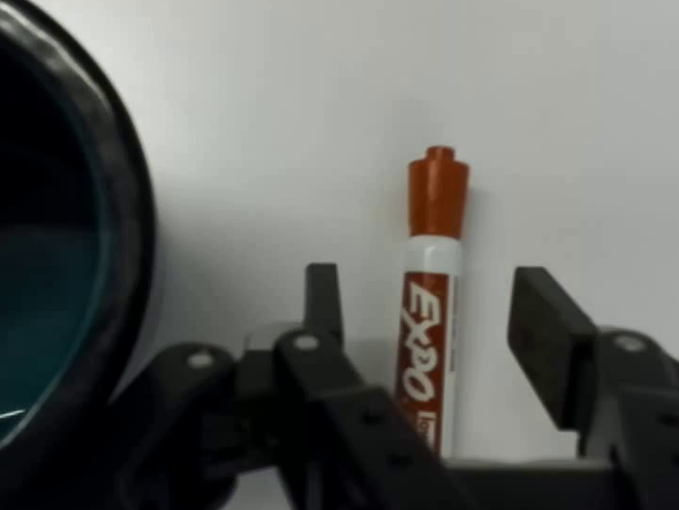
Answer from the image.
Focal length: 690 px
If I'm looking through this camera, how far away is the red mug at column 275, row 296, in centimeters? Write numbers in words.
not visible

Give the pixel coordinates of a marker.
column 437, row 201

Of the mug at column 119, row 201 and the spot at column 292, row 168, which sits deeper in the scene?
the spot at column 292, row 168

